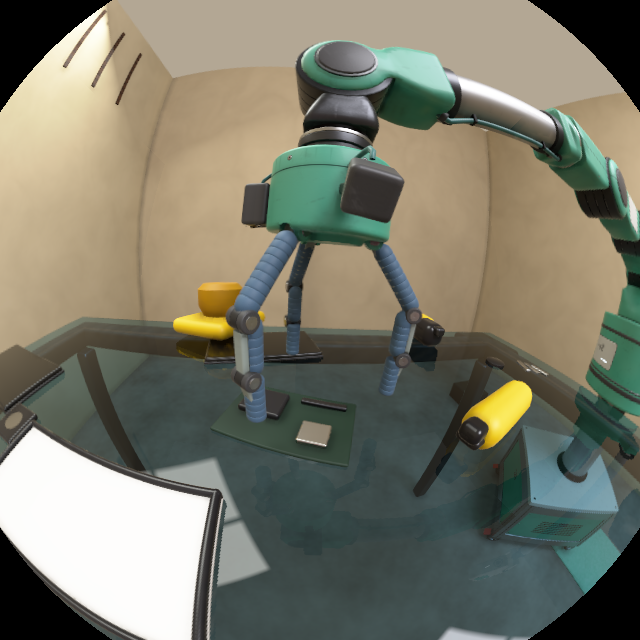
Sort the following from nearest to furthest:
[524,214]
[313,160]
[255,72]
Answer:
[313,160], [255,72], [524,214]

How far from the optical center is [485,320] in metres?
2.09

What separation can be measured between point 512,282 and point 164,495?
2617 mm

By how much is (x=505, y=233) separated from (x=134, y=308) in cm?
350.7

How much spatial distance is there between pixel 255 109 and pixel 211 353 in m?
1.91

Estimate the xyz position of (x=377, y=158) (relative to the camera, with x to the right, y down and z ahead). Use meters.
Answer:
(0.039, -0.108, 0.124)

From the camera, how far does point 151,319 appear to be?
5.129 ft

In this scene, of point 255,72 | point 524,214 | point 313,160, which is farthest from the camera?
point 524,214

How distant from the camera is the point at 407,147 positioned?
5.290ft

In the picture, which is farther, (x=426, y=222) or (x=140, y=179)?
(x=426, y=222)

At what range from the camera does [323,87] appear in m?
0.11

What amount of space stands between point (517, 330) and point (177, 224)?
308.3 centimetres

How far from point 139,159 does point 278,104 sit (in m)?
1.15

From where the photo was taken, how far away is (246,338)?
0.439 feet

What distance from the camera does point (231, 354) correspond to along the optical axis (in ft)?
1.04

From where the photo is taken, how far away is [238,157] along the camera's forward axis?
130.8 cm

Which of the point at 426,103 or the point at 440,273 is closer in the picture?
the point at 426,103

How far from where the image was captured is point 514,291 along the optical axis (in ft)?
5.50

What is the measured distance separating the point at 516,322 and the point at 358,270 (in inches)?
65.07

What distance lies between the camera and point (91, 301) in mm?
903

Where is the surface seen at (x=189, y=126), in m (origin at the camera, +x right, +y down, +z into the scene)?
(-1.024, -1.518, 1.137)

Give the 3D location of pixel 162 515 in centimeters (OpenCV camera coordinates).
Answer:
(-10.2, 12.6, 8.4)
